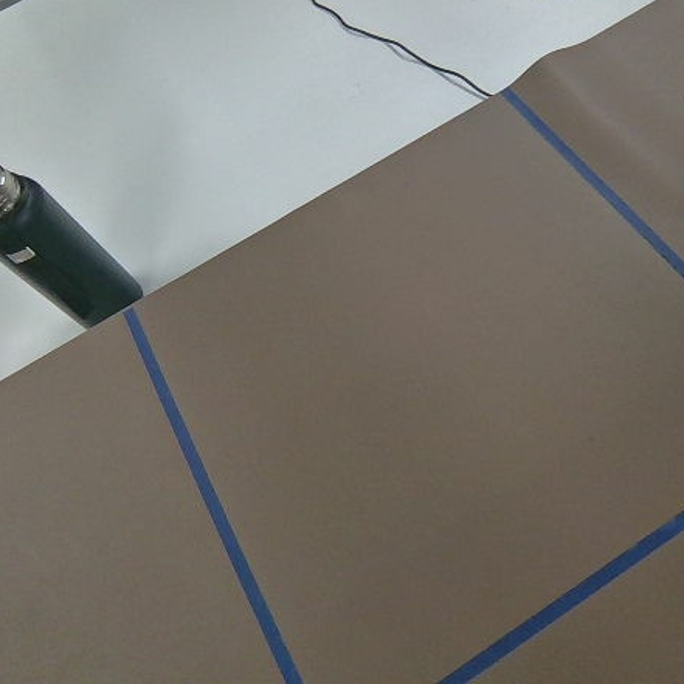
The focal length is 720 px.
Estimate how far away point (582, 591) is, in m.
0.474
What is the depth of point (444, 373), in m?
0.560
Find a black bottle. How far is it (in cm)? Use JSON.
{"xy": [6, 211], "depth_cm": 58.3}
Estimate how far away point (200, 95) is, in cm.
89.9
